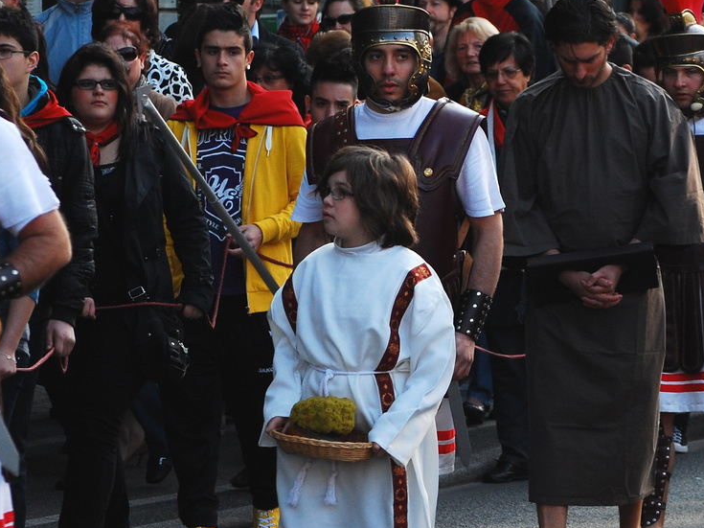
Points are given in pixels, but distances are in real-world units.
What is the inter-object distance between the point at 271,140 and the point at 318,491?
4.32m

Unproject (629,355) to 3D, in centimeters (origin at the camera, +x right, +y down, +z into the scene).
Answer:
(96, 31, 1292)

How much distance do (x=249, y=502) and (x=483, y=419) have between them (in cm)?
335

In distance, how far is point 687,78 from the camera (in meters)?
14.4

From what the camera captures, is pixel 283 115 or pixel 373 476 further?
pixel 283 115

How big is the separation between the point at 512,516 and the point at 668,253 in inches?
67.8

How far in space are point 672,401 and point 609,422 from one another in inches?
51.1

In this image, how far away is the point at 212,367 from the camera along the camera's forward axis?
14421 mm

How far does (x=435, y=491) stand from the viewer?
10.9 metres

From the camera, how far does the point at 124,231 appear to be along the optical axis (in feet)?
44.8

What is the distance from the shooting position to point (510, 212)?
12957mm

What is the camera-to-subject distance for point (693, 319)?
1416 cm

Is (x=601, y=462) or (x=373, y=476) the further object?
(x=601, y=462)

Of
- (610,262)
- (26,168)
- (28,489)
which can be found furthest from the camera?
(28,489)

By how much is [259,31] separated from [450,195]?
7689 mm

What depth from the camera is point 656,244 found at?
12.9 meters

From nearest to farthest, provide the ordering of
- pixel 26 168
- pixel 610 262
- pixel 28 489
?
pixel 26 168
pixel 610 262
pixel 28 489

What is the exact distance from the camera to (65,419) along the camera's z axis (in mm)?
13516

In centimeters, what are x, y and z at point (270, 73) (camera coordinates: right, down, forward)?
(-38, -88, 1733)

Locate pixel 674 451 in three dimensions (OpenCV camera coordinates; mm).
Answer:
(1557, 906, 18046)

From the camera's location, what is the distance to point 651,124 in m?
12.9

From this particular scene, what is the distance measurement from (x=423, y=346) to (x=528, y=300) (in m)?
2.63
